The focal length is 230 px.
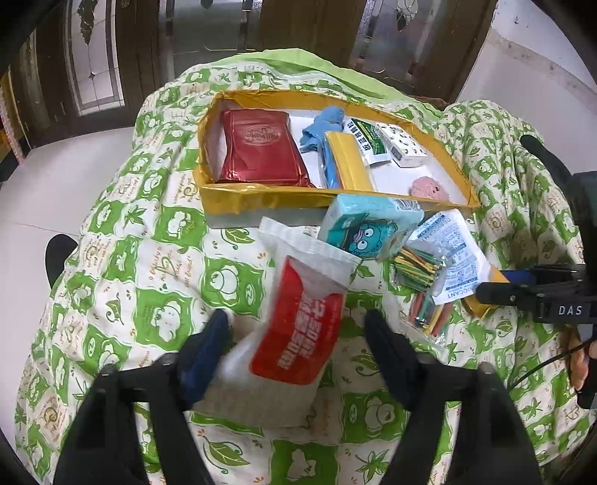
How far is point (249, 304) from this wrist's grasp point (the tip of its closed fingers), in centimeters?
3.3

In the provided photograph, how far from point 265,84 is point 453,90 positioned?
3.597ft

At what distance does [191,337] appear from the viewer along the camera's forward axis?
0.268 feet

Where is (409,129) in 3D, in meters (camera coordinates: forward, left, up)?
(0.301, -0.182, 0.197)

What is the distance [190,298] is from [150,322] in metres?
0.032

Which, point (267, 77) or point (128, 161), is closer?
point (128, 161)

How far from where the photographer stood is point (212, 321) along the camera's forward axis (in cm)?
9.3

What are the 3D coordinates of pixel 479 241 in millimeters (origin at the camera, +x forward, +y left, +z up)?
(221, -229, 12)

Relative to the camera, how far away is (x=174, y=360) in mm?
69

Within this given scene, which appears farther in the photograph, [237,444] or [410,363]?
[237,444]

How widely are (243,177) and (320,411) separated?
0.177 m

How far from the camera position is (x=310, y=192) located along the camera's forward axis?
14.1 cm

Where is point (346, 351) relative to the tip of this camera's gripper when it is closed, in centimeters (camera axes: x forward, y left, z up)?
(0.9, -3.3, -3.2)

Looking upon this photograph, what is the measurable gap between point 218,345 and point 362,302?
111mm

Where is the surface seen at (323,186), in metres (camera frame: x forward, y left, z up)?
(0.216, -0.025, 0.063)

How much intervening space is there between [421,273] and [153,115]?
42.0 cm

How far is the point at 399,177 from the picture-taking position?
255 millimetres

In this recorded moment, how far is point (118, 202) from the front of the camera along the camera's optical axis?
0.166m

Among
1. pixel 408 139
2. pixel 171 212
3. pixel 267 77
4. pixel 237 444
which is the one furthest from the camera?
pixel 267 77

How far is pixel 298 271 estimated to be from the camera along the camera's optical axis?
0.110 meters

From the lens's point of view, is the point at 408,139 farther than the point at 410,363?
Yes

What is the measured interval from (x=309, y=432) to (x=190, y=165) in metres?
0.237

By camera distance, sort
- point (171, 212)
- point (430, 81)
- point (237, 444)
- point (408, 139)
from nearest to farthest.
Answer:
point (237, 444) → point (171, 212) → point (408, 139) → point (430, 81)

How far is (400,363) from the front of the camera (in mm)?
69

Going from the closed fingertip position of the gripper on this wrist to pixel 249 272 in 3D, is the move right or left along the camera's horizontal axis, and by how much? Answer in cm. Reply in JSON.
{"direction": "left", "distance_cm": 3.2}

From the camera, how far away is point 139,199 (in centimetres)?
16.5

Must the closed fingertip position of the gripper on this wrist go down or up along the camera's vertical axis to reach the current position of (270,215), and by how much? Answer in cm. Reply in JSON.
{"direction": "up", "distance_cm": 6.0}
